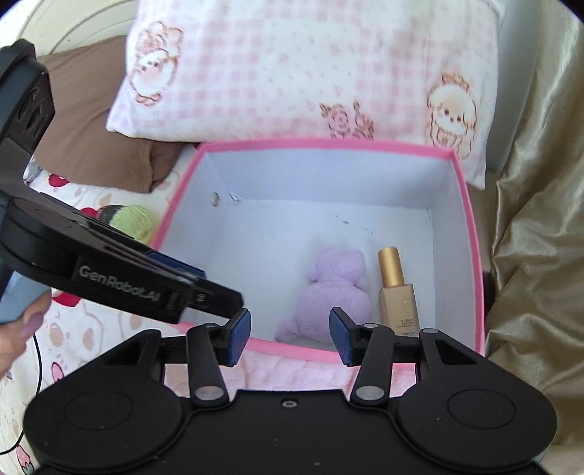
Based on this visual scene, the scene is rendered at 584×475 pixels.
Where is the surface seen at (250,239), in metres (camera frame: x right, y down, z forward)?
(-0.050, -0.018, 0.352)

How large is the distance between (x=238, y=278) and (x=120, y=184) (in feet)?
1.116

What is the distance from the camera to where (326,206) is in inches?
14.00

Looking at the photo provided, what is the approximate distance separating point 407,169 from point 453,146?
148 mm

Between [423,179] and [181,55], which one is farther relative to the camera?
[181,55]

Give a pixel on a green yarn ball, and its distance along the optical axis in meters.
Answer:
(133, 219), 0.338 meters

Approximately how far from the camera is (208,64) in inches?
12.75

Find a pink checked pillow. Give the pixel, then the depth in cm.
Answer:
[310,66], 32.4 cm

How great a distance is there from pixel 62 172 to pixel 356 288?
0.763 meters

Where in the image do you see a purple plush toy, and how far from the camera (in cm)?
(336, 289), 26.8 cm

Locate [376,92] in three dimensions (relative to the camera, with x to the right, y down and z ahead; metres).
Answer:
(0.122, -0.224, 0.320)

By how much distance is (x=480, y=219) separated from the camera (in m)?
0.512

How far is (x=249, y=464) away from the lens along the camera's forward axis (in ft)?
0.120

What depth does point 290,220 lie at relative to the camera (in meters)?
0.356

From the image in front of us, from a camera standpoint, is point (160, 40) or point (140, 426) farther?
point (160, 40)

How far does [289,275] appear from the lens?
319 mm

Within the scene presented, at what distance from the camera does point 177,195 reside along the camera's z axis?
0.271 m

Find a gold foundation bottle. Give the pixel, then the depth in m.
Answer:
(396, 292), 0.257 m

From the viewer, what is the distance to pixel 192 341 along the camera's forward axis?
8.3cm

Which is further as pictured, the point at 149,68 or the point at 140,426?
the point at 149,68

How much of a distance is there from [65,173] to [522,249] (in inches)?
43.20
